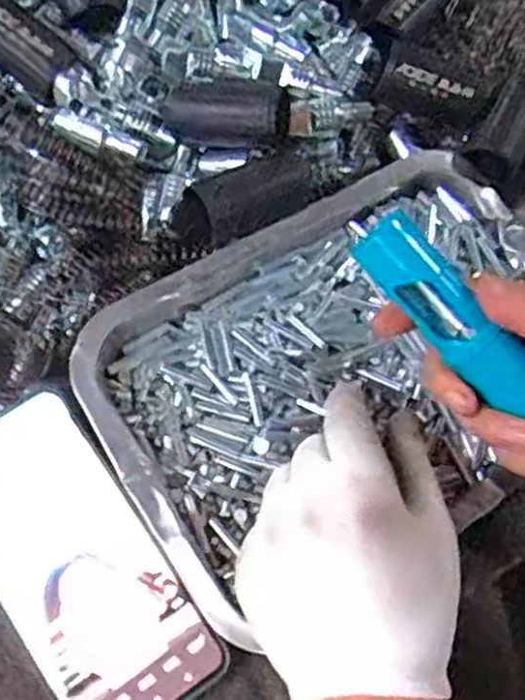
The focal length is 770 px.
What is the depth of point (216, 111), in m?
0.410
